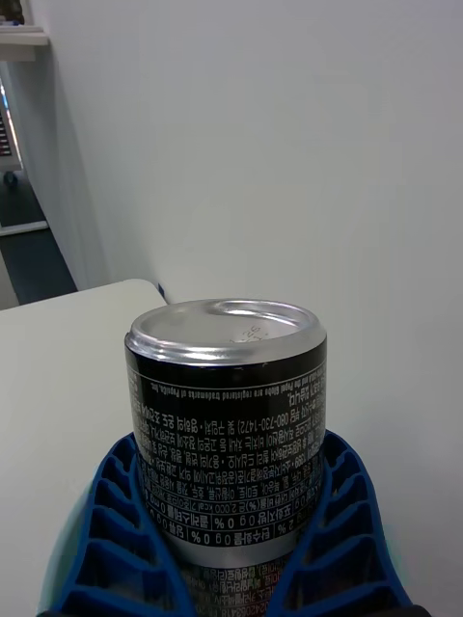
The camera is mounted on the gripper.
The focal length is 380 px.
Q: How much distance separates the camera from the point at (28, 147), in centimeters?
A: 215.4 cm
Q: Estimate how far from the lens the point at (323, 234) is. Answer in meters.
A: 0.310 m
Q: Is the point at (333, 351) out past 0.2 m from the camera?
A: yes
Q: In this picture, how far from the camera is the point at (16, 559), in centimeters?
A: 35.3 cm
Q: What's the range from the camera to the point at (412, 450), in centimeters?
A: 29.1 cm
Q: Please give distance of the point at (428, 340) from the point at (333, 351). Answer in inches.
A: 3.8 in
